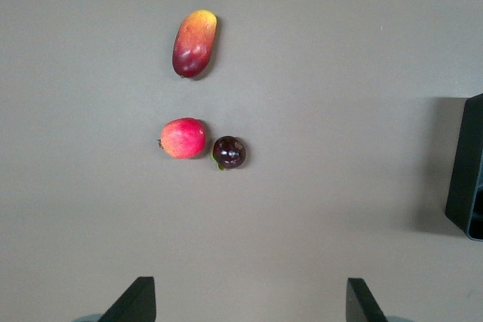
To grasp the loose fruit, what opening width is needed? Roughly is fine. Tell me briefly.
The loose fruit measures 0.08 m across.
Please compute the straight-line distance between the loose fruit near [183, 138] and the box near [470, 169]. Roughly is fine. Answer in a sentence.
The loose fruit and the box sit about 0.48 m from each other.
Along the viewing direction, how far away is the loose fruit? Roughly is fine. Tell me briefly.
The scene depth at the loose fruit is 0.57 m.
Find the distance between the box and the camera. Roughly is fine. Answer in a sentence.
Relative to the camera, the box sits at a depth of 0.53 m.
